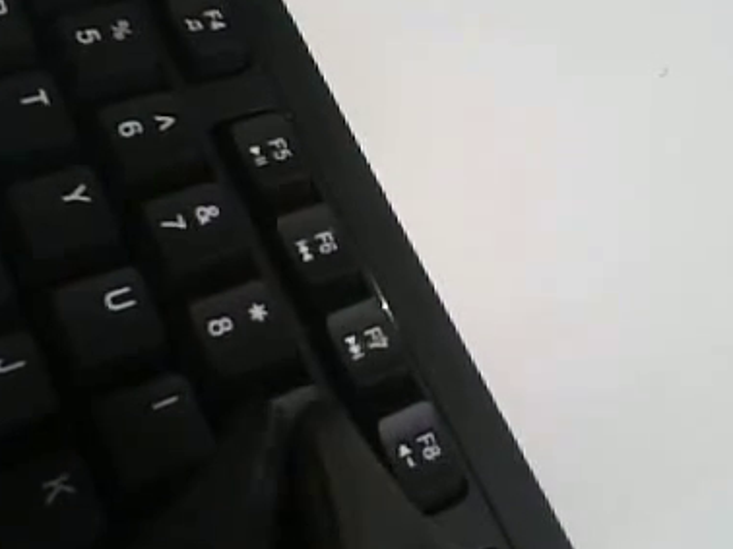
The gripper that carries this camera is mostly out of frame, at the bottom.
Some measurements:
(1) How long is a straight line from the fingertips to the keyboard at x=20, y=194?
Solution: The gap is 6.9 cm.
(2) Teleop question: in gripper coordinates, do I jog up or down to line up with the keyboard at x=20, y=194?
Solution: It's up.
